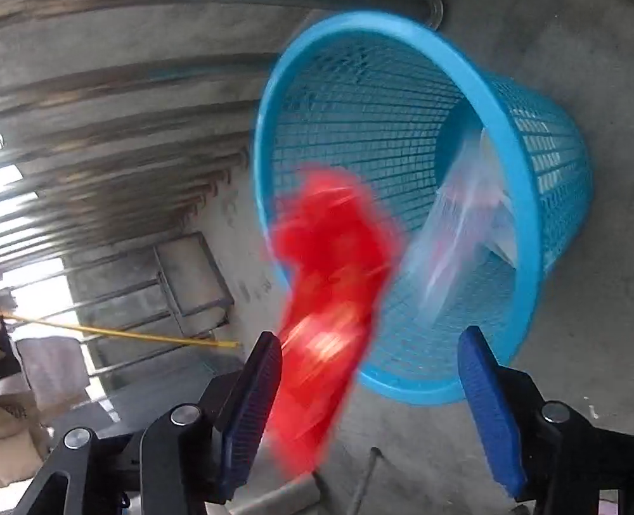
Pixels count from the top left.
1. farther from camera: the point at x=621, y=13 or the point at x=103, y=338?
The point at x=103, y=338.
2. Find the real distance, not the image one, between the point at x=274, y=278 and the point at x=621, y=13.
Roughly 84.8cm.
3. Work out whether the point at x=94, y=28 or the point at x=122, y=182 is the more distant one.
The point at x=122, y=182.
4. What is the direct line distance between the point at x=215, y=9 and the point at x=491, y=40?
Roughly 34.7cm.
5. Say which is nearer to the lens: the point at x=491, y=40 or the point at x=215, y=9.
The point at x=491, y=40.
